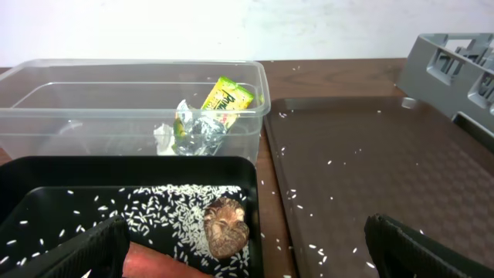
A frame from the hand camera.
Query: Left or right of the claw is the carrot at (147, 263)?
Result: The answer is left.
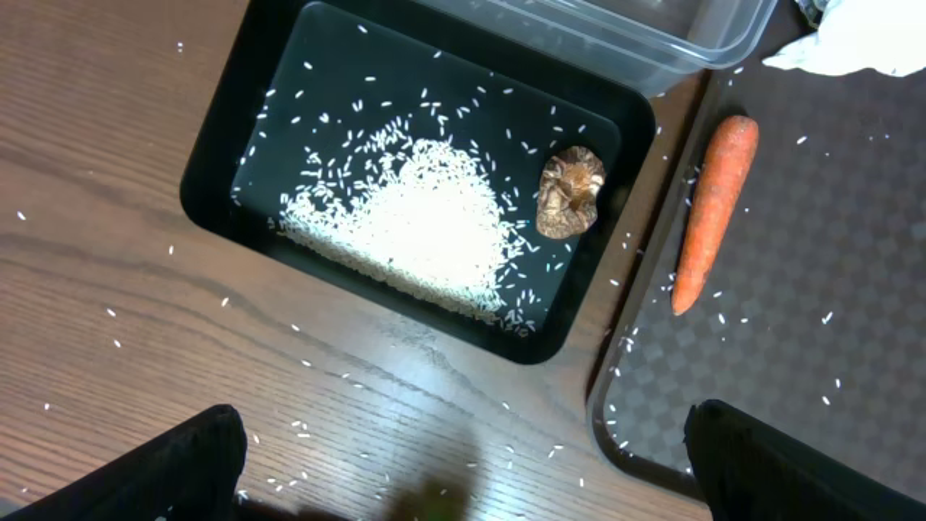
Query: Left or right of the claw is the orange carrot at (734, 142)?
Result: The answer is right.
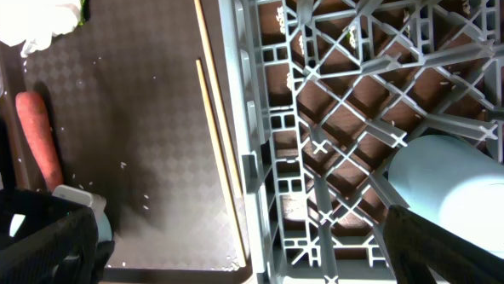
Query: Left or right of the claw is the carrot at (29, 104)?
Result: The answer is left.
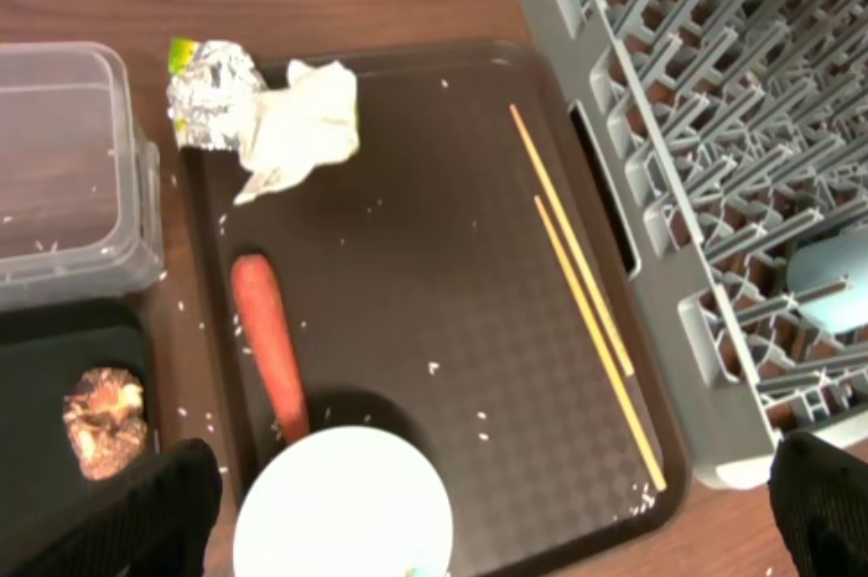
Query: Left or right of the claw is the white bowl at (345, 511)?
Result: The answer is left.
